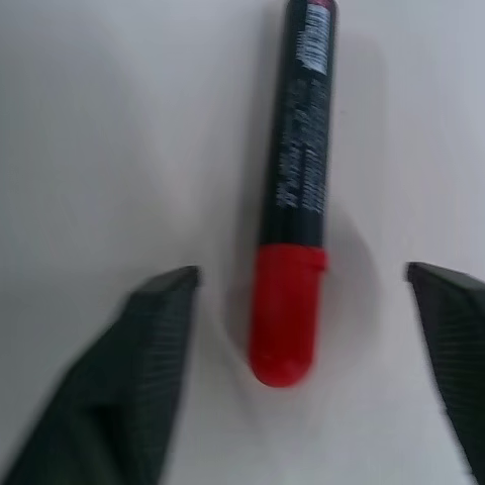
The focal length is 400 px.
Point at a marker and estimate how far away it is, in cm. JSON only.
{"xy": [290, 260], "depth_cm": 9.6}
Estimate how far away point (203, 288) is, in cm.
10.6
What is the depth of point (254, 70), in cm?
12.4
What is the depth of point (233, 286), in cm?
10.8
